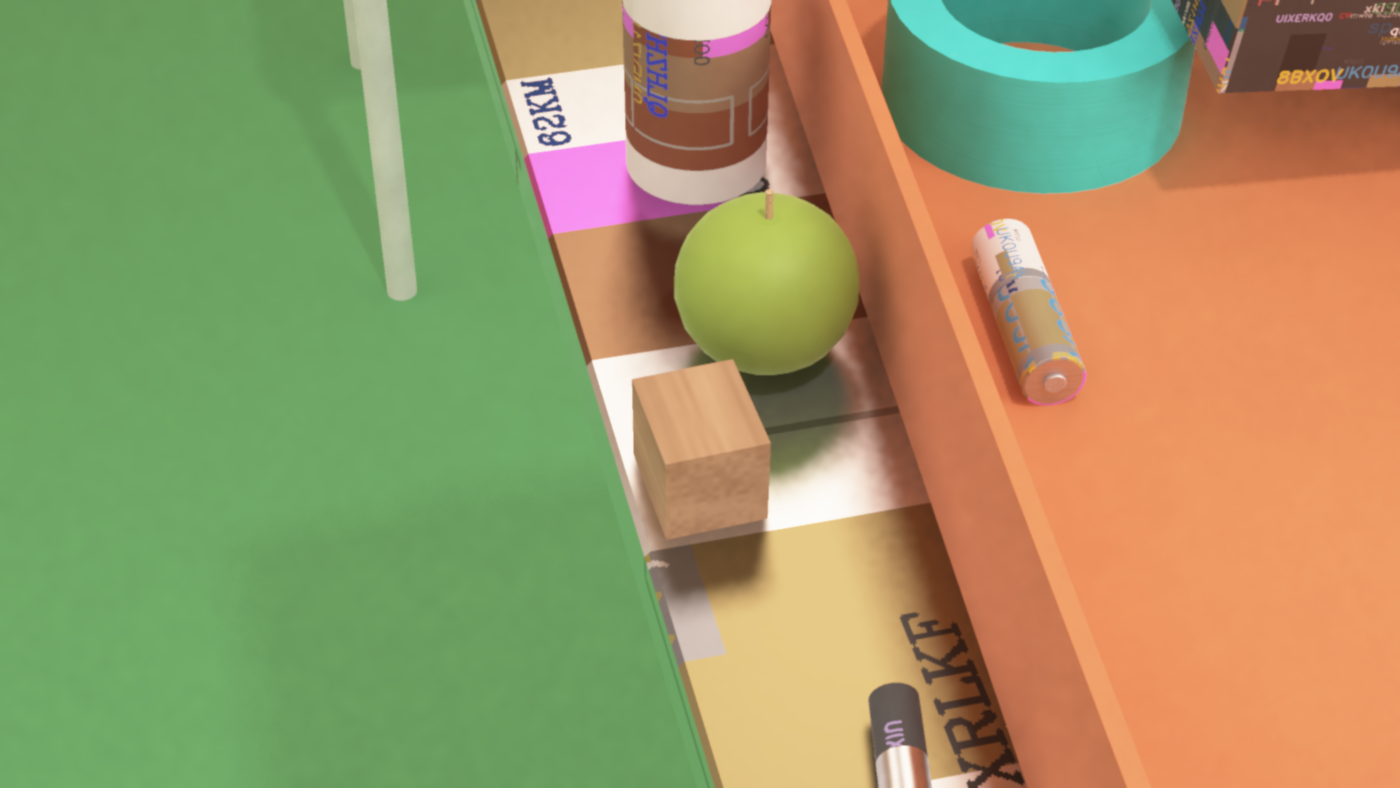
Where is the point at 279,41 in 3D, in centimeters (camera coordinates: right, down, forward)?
(-45.1, -37.8, 246.3)

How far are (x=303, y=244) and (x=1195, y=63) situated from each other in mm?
1459

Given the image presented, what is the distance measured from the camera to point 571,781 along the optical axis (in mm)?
1747

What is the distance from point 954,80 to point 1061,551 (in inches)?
7.50

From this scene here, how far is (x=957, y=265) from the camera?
784 millimetres

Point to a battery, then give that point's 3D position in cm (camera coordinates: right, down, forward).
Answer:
(1027, 313), at (10.5, -2.6, 73.5)

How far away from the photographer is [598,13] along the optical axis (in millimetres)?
900

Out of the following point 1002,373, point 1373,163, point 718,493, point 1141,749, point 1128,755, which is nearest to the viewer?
point 1128,755

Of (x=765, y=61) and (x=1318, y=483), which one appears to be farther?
(x=765, y=61)

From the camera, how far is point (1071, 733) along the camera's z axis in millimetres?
576

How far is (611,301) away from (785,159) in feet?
0.327

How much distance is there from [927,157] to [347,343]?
1.348 meters

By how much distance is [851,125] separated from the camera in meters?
0.760

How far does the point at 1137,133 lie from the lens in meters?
0.806

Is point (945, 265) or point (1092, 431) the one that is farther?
point (1092, 431)

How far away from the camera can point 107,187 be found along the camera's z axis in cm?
227.7

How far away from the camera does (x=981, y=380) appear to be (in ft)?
2.085

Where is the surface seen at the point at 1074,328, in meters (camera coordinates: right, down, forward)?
(0.124, -0.022, 0.760)
